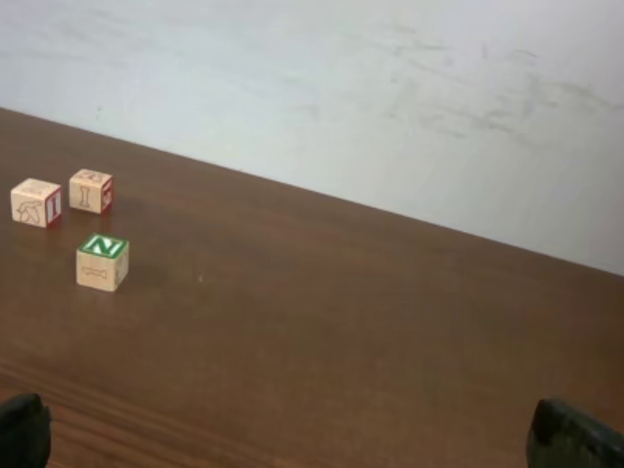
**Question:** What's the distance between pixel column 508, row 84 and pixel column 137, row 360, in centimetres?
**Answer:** 46.9 cm

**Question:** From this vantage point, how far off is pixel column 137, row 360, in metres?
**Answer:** 0.326 m

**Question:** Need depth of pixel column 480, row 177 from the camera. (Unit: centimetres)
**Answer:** 60.4 cm

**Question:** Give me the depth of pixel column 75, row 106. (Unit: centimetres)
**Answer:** 63.0 cm

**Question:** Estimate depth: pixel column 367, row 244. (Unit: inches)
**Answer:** 21.6 in

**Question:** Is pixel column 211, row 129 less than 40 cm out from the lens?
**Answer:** no

